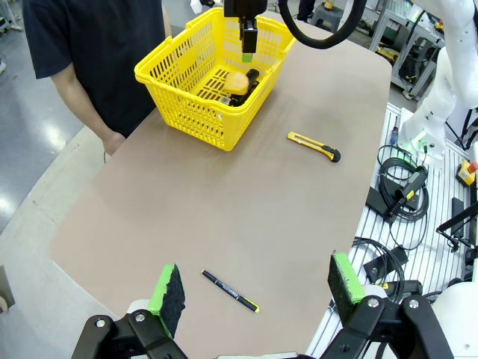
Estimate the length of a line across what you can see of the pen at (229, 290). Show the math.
Real size ≈ 13.4 cm
Endpoints: (201, 271), (259, 311)
Size in the image = √((259 − 201)² + (311 − 271)²) = 70 px
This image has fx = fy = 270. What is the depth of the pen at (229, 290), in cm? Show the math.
Depth = focal length × real size / size in the image = 270 × 13.4 / 70 = 51.7 cm
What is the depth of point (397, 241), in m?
0.71
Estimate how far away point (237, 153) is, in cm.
64.1
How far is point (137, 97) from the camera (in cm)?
76.1
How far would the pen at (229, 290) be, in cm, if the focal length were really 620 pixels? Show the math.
Depth = focal length × real size / size in the image = 620 × 13.4 / 70 = 118.7 cm
